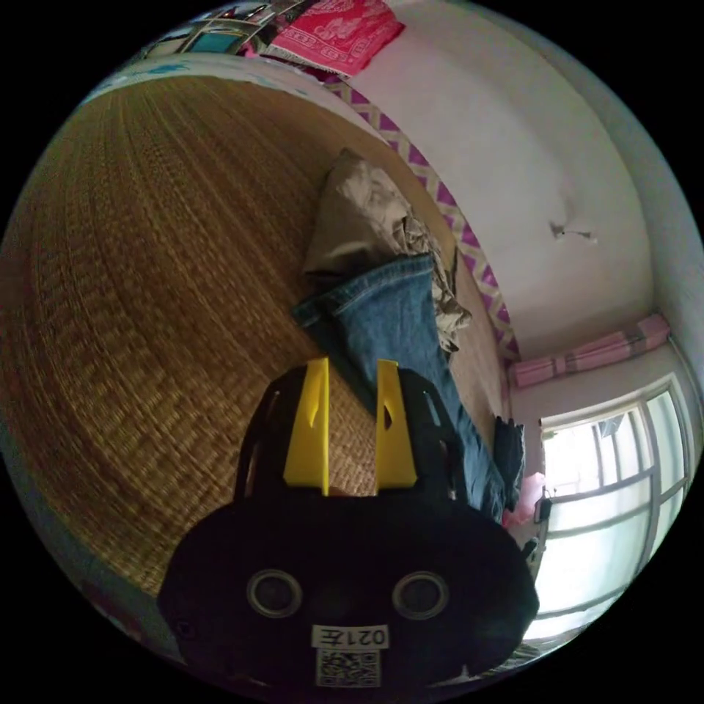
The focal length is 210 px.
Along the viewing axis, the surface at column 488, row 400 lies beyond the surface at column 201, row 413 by 26 in.
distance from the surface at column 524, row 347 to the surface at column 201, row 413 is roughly 97 in
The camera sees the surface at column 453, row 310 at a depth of 15 in.
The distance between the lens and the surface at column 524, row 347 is 68 in.
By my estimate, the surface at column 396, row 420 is 3 in from the camera.
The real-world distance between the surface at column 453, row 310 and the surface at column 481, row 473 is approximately 19 in.
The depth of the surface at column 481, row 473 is 20 in.
